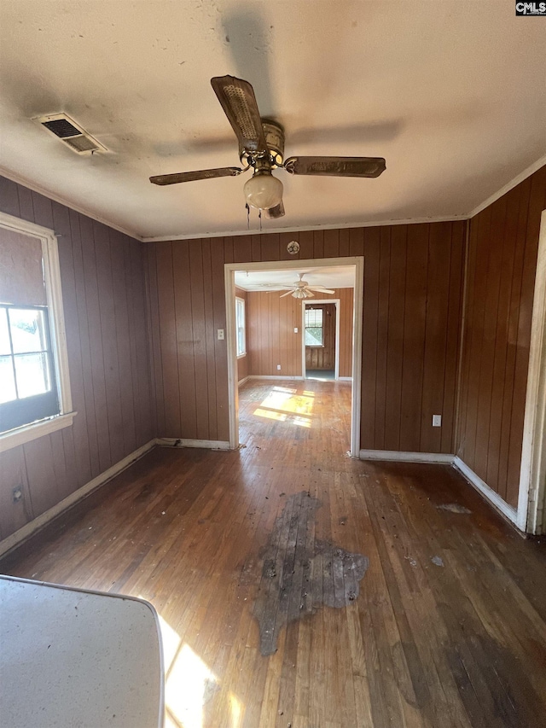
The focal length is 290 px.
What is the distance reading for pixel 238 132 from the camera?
121cm

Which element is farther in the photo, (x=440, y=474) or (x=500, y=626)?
(x=440, y=474)

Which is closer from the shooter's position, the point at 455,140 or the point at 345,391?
the point at 455,140

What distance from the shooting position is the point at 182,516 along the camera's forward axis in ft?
7.38

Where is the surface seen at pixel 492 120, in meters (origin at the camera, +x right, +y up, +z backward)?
(1.08, 1.19, -1.44)

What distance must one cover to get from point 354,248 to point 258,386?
450cm

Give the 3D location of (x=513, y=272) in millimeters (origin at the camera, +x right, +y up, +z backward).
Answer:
(1752, 666, -2143)

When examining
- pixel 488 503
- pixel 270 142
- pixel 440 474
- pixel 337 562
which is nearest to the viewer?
pixel 270 142

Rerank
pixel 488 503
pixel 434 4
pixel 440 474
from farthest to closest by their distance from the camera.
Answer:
pixel 440 474, pixel 488 503, pixel 434 4

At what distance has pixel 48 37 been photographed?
1.04m

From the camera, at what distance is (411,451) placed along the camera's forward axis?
3109 mm

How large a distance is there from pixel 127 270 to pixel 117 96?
2.00 m

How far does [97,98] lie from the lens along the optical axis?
4.28 ft

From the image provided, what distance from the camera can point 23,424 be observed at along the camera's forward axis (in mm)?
2068

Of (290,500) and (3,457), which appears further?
(290,500)

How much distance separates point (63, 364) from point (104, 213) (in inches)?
54.4

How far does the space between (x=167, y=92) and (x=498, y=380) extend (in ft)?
9.13

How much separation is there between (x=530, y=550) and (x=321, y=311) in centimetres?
824

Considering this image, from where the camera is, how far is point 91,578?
1.67 metres

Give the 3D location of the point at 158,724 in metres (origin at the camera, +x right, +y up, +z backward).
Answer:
(-0.22, -0.70, -0.57)

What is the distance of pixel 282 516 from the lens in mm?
2236

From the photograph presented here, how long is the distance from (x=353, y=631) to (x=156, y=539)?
4.35ft

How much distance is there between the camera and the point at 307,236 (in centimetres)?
305
